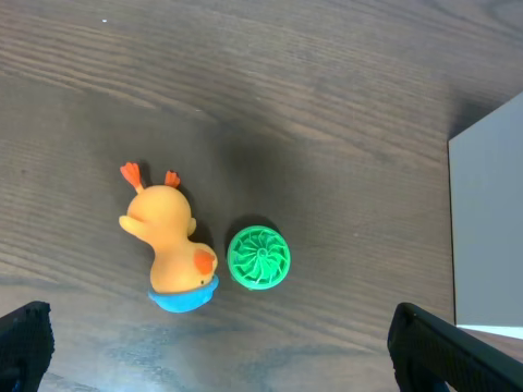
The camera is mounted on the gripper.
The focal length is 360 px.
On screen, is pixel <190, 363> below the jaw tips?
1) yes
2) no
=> 1
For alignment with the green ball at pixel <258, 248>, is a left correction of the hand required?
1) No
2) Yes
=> 1
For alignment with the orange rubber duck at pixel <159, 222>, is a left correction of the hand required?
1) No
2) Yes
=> 2
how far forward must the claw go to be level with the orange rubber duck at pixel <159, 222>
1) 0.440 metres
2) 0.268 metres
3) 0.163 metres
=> 3
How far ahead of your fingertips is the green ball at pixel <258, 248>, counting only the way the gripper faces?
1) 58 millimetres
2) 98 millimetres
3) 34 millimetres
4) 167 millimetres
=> 4
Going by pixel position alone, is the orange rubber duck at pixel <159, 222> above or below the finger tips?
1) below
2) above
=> 2
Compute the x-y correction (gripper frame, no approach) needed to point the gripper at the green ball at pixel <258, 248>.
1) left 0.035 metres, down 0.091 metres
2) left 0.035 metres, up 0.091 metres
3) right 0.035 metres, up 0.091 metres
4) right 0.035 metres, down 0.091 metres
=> 4
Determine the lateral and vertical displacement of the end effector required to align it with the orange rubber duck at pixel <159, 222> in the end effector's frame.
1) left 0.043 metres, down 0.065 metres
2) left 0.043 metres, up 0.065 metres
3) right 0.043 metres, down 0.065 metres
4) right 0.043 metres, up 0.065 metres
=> 1
